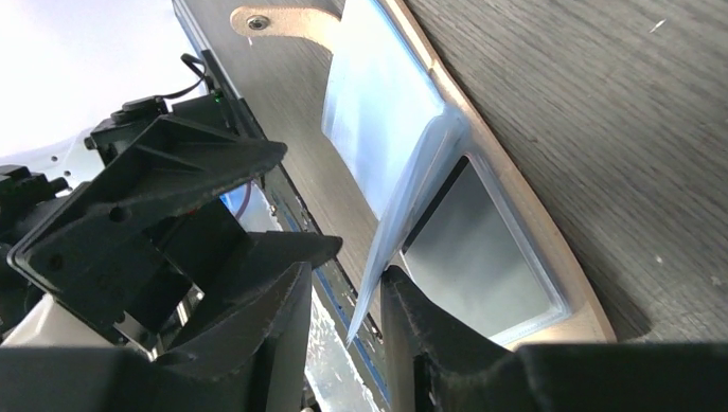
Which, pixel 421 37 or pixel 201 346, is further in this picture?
pixel 421 37

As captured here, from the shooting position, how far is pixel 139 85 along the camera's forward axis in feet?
2.57

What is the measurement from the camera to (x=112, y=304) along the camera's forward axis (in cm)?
22.7

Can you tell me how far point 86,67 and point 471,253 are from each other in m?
0.77

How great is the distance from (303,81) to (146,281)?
0.15 meters

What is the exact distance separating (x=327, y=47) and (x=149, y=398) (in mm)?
204

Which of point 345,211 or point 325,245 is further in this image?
point 345,211

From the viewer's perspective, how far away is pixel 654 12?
0.09 metres

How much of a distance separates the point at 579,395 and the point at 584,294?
10.6 cm

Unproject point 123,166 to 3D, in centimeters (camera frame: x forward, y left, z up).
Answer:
(21.9, 11.7, 1.9)

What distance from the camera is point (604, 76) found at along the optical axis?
0.335 ft

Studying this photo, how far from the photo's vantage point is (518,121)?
5.14 inches

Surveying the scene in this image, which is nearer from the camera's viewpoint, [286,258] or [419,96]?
[419,96]

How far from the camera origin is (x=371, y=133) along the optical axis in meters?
0.20

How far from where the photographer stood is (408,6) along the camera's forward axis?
0.523 feet

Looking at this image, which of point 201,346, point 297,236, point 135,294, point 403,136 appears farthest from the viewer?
point 297,236

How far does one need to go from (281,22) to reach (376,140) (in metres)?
0.08

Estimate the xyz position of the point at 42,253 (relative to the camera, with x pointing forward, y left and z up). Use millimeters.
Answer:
(186, 134, -20)

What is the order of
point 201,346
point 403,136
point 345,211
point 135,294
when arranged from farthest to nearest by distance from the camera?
point 345,211, point 135,294, point 403,136, point 201,346

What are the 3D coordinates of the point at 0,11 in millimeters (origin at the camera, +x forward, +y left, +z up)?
(607, 492, 264)

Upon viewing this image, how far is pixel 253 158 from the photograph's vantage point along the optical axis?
8.38 inches

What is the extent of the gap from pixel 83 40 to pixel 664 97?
80.1cm

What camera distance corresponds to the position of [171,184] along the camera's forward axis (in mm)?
214
